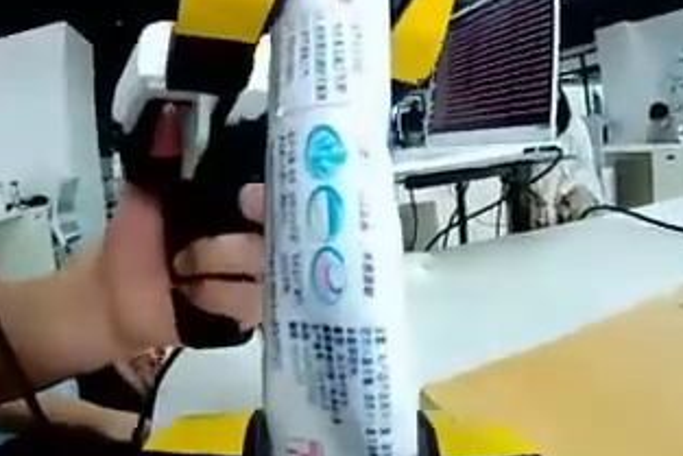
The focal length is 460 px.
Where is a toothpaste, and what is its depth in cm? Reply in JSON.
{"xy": [339, 385], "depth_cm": 8.7}
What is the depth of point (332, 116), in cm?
9.3
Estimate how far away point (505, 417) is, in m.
0.156
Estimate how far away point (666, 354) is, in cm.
17.0
